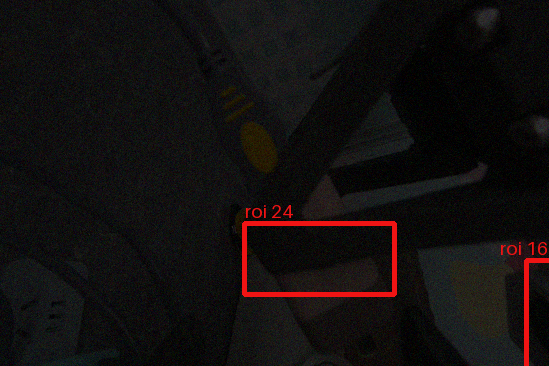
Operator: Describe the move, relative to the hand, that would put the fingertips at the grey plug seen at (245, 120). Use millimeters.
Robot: Left: 15 millimetres, then up: 65 millimetres, then forward: 12 millimetres
